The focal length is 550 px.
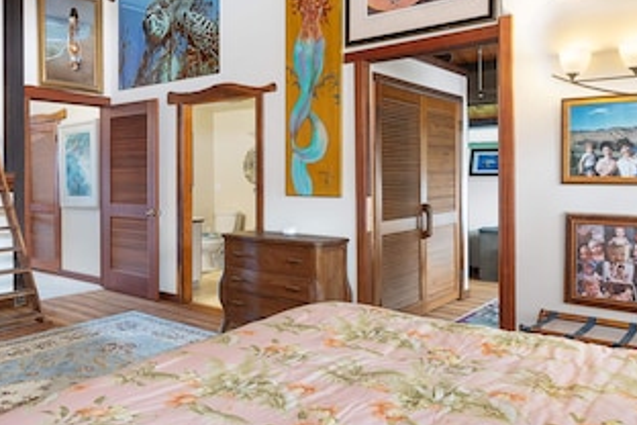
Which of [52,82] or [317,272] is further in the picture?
[52,82]

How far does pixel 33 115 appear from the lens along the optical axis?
689 centimetres

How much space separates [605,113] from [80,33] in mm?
4932

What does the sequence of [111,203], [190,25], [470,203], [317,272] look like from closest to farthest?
[317,272], [190,25], [111,203], [470,203]

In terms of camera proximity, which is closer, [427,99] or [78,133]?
[427,99]

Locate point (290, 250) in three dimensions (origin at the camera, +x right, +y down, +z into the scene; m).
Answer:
(-0.23, 0.27, 4.04)

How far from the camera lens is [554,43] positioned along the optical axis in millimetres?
3298

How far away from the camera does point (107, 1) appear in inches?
221

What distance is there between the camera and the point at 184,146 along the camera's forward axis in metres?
5.19

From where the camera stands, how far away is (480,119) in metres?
7.91

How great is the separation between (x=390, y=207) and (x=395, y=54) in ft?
4.35

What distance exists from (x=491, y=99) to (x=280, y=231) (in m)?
4.12

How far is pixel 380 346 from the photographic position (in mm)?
1894

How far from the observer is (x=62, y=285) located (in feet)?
20.0

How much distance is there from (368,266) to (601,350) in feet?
7.64

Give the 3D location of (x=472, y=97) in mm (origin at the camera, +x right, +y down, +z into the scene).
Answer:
(1864, -1478, 7270)

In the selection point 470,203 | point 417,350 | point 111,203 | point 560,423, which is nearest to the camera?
point 560,423

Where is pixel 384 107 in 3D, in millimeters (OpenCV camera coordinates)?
(503, -872, 4595)

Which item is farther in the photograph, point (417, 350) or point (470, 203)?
point (470, 203)

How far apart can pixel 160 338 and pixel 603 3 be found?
11.7 ft

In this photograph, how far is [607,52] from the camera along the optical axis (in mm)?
3153

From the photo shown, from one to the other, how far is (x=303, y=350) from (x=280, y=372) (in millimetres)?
217

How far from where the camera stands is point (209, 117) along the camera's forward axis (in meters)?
6.27
